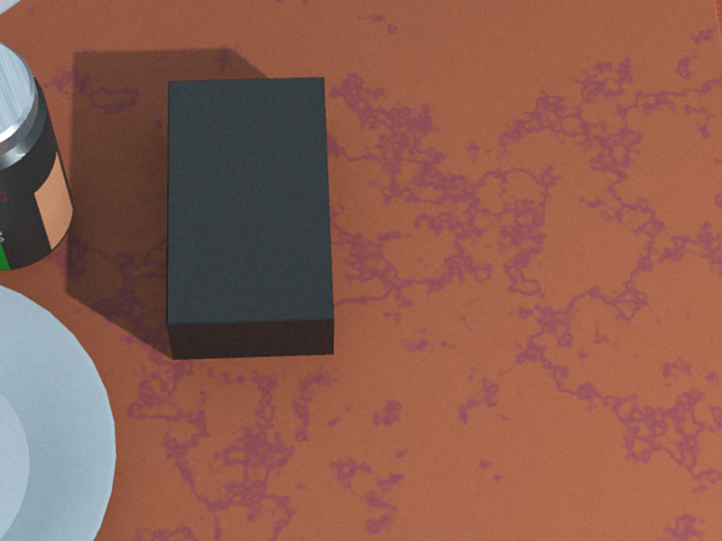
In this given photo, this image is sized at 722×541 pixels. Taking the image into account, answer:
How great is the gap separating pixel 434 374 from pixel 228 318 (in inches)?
4.43

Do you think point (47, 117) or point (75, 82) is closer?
point (47, 117)

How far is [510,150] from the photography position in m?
0.928

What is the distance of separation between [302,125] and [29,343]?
7.03 inches

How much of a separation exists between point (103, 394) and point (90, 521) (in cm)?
6.5

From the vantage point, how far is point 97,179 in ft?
3.002

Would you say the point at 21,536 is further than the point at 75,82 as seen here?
No

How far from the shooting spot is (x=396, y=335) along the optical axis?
0.877 m

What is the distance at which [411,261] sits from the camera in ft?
2.941

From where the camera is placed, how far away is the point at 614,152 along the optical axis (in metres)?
0.929

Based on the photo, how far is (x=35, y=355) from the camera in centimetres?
85.3

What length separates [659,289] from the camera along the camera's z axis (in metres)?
0.892

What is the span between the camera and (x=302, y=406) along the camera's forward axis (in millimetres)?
858

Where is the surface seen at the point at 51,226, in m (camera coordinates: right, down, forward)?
(-0.158, -0.022, 0.870)

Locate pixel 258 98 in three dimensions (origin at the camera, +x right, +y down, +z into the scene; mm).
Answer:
(-53, -90, 888)

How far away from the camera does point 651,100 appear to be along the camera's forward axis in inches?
37.18

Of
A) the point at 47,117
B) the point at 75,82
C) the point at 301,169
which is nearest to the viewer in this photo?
the point at 47,117

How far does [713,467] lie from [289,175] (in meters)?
0.259

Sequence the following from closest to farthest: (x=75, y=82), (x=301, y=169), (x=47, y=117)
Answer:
(x=47, y=117) → (x=301, y=169) → (x=75, y=82)

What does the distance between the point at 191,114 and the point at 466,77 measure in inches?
6.42

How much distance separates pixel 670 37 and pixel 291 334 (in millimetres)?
291

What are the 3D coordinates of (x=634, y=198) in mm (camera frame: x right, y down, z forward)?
(147, -39, 916)
